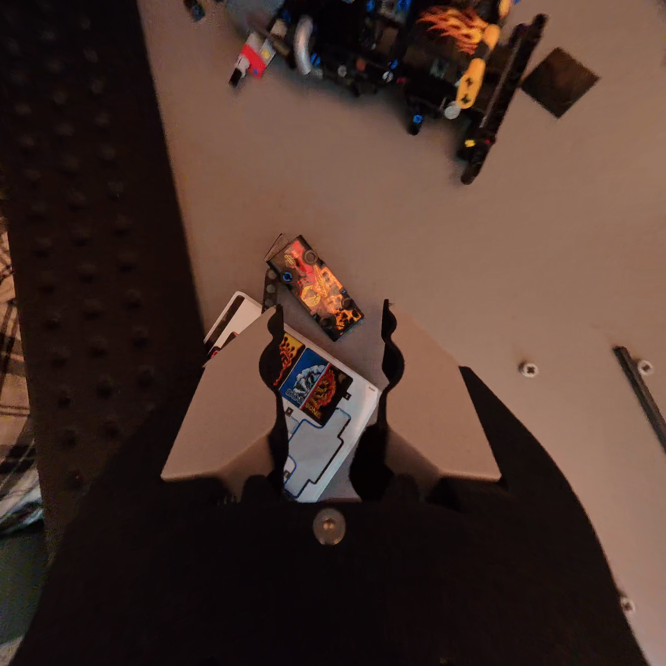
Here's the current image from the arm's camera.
depth gap the point at (63, 146) vs the point at (413, 389) (inches): 3.2
depth of the point at (552, 452) (inches): 5.9
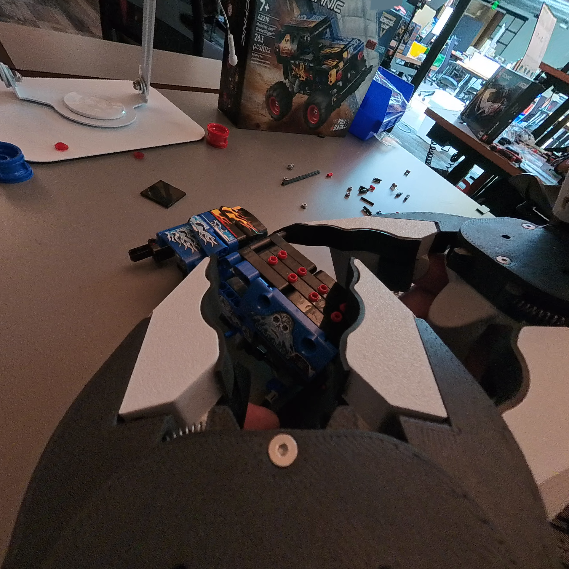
depth gap the point at (483, 156) vs the point at (373, 103) (inches): 30.6
depth of the point at (161, 213) (inches): 9.6
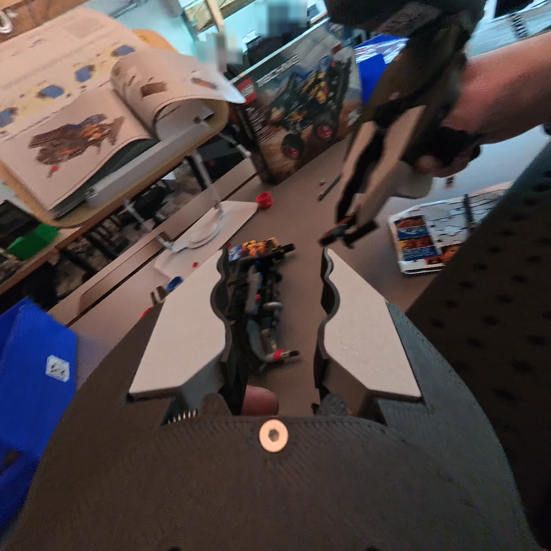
depth of the point at (473, 385) (inches): 5.6
